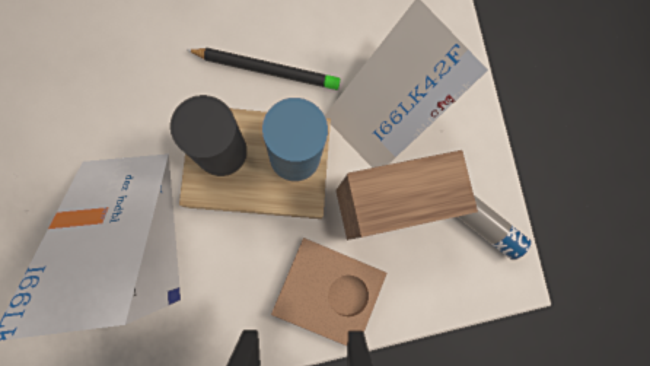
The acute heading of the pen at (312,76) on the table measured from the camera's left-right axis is 11°.
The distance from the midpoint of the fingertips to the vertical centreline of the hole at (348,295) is 3.7 cm.
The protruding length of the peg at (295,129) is 6.1 cm.
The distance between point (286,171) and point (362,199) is 5.3 cm.
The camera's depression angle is 78°.
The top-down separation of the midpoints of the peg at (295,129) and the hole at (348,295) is 11.0 cm.
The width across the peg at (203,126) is 3.8 cm.
